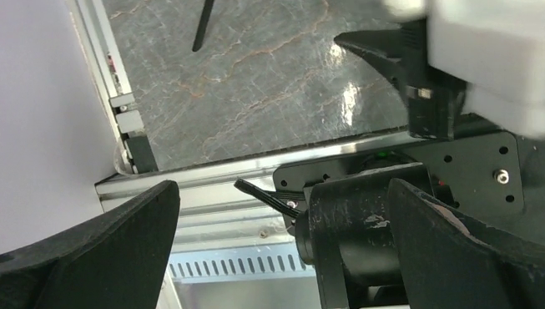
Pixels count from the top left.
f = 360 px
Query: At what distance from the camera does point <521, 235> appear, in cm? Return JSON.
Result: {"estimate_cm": 28.6}
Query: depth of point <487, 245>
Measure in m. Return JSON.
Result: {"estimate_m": 0.079}
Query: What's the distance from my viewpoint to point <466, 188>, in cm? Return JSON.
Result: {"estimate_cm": 28.8}
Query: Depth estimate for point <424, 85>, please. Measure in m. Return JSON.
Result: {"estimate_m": 0.135}
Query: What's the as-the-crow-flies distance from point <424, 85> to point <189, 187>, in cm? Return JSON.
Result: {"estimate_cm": 29.0}
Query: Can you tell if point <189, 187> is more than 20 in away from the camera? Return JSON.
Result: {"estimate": false}
